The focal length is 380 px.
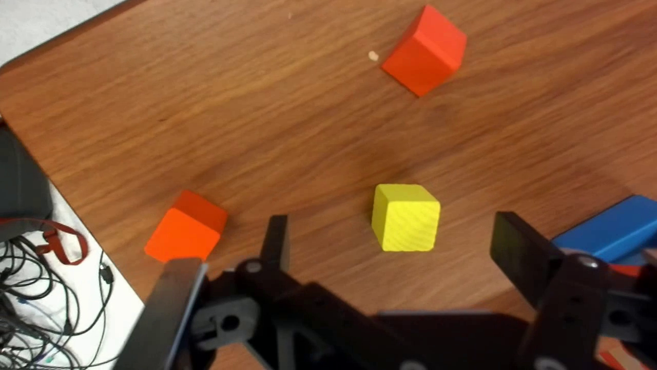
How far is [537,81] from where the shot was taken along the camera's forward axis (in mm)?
212

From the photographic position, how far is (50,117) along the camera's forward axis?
196 millimetres

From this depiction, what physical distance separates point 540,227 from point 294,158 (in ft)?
0.54

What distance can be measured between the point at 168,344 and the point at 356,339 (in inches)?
1.62

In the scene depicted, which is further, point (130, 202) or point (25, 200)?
point (25, 200)

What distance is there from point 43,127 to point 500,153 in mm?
254

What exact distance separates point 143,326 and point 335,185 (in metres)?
0.15

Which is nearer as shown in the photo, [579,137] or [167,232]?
[167,232]

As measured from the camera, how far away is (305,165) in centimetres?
21.7

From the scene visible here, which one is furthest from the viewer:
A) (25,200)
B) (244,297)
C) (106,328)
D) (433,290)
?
(106,328)

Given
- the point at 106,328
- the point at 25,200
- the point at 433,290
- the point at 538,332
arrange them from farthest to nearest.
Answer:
the point at 106,328, the point at 25,200, the point at 433,290, the point at 538,332

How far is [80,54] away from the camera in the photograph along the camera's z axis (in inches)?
7.36

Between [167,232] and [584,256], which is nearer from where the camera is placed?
[584,256]

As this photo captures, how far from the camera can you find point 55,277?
1037 millimetres

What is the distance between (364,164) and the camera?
0.721ft

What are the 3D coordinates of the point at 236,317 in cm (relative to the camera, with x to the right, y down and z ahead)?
(-2.8, 4.0, 11.4)

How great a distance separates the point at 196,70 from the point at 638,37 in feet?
0.79

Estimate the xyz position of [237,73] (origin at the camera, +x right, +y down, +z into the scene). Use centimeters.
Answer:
(-4.8, -5.9, 19.6)

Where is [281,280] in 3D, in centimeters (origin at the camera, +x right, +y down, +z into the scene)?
(-1.3, 2.7, 10.6)

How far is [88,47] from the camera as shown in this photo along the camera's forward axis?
186 mm

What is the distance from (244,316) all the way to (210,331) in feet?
0.03

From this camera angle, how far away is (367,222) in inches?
9.14

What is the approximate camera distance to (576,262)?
0.12m
